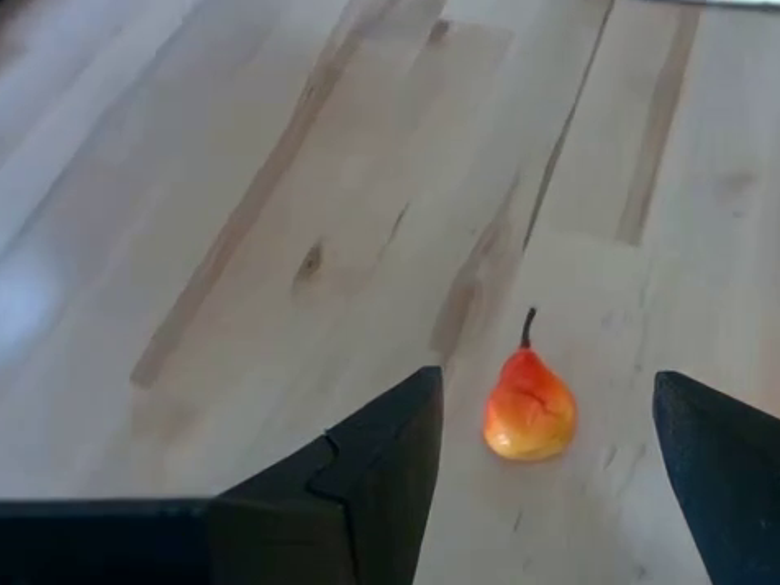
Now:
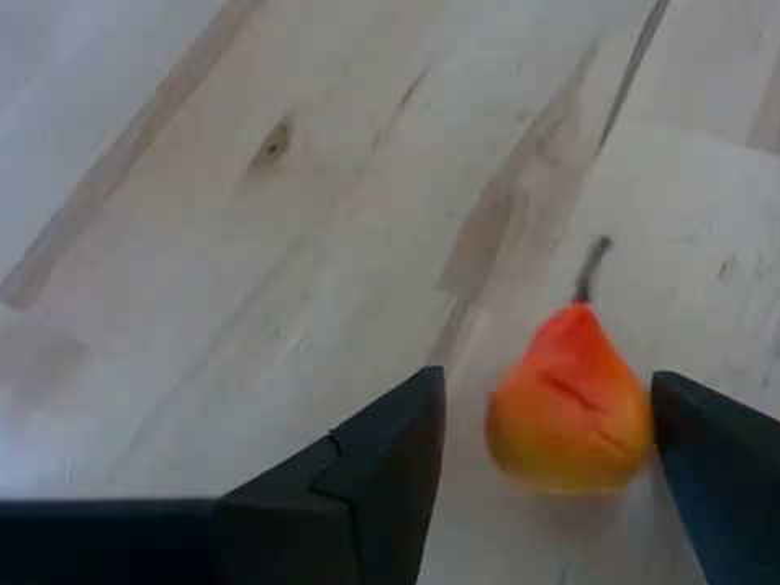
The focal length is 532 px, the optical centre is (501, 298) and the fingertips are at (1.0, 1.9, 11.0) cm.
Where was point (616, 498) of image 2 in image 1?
[561, 456]
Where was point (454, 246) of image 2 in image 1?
[437, 320]
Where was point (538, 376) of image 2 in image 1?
[513, 389]
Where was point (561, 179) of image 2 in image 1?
[501, 271]
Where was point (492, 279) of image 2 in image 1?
[462, 340]
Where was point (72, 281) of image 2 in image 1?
[181, 365]
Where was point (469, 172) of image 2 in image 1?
[443, 271]
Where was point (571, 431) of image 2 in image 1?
[533, 419]
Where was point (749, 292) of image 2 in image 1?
[620, 334]
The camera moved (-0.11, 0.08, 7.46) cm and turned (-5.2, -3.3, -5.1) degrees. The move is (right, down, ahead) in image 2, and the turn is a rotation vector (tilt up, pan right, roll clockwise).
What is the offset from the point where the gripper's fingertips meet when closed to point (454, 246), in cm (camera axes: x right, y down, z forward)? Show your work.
Match in image 1: (437, 320)
Lens distortion: small
Corrected for the turn = (437, 320) rotated by (5.2, 3.3, 5.1) degrees = (468, 267)
Disparity in y = 267 − 246 = 21 px
Pixels from centre = 267 − 298 = -31 px
Depth = (focal length × move down − pixels from centre × move ahead) / disparity = (532 × 0.08 − (-31) × 7.46) / 21 = (42.56 − (-231.26)) / 21 = 273.82 / 21 = 13.0 cm
Right of the camera = (x − centre x) × depth / focal length = (454 − 501) × 13.0 / 532 = -1.1 cm
Down from the camera = (y − centre y) × depth / focal length = (246 − 298) × 13.0 / 532 = -1.3 cm
Offset = (right, down, depth) − fingertips = (-1.1, -1.3, 13.0) − (1.0, 1.9, 11.0) = (-2.1, -3.2, 2.0) cm
If I closed now, would that point be between the fingertips? no
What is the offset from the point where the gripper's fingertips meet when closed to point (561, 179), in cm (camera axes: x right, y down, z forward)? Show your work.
Match in image 1: (501, 271)
Lens distortion: small
Corrected for the turn = (501, 271) rotated by (5.2, 3.3, 5.1) degrees = (536, 224)
Disparity in y = 224 − 179 = 45 px
Pixels from centre = 224 − 298 = -74 px
Depth = (focal length × move down − pixels from centre × move ahead) / disparity = (532 × 0.08 − (-74) × 7.46) / 45 = (42.56 − (-552.04)) / 45 = 594.6 / 45 = 13.2 cm
Right of the camera = (x − centre x) × depth / focal length = (561 − 501) × 13.2 / 532 = 1.5 cm
Down from the camera = (y − centre y) × depth / focal length = (179 − 298) × 13.2 / 532 = -3.0 cm
Offset = (right, down, depth) − fingertips = (1.5, -3.0, 13.2) − (1.0, 1.9, 11.0) = (0.5, -4.9, 2.2) cm
If I closed now, would that point be between the fingertips? no
